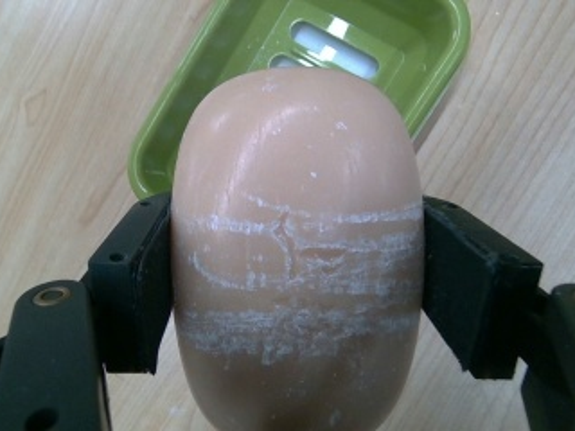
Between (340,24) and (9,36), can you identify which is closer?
(340,24)

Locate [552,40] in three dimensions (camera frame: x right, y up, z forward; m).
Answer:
(0.110, 0.073, 0.172)

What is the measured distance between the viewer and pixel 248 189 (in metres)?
0.07

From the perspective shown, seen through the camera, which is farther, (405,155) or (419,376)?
(419,376)

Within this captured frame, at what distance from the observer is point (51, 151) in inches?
7.59

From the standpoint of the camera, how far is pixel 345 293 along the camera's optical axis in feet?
0.23

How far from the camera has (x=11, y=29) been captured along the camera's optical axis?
0.19 m

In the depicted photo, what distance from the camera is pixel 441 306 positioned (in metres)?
0.08

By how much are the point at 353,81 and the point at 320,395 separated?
61 millimetres

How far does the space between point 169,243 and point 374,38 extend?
0.13 meters

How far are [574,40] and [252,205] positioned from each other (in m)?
0.18

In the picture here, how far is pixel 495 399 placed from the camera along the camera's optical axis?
17.5 cm

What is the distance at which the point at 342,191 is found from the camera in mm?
69

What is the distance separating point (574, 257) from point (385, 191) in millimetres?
143

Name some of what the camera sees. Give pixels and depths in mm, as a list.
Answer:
- peach-coloured oval soap bar [295,243]: 69 mm

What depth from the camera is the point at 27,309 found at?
0.197 feet

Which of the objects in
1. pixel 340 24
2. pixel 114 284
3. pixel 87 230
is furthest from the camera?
pixel 87 230

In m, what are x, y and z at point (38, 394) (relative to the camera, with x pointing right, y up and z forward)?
(-0.030, -0.022, 0.044)
